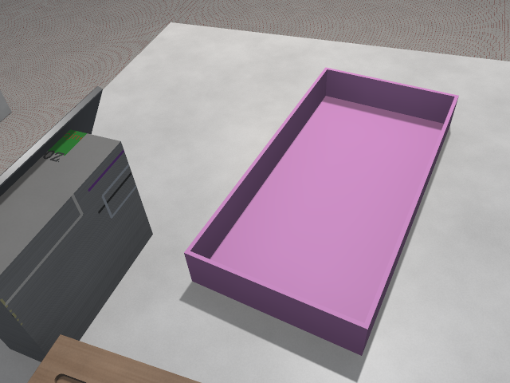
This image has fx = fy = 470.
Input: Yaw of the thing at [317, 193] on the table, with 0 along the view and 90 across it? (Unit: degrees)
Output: 32°
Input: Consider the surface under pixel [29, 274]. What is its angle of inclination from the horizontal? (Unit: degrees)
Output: 90°
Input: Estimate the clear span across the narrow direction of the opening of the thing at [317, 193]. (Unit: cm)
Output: 10.9 cm
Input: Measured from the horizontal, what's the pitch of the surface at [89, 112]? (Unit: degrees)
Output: 59°
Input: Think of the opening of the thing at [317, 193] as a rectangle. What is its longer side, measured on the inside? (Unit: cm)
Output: 22.1 cm
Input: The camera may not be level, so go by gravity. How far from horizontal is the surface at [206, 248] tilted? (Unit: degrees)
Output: 90°
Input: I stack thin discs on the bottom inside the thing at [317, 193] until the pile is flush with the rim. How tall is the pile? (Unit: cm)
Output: 2.8 cm
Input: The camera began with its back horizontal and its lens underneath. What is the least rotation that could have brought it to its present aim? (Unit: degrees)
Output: 44°
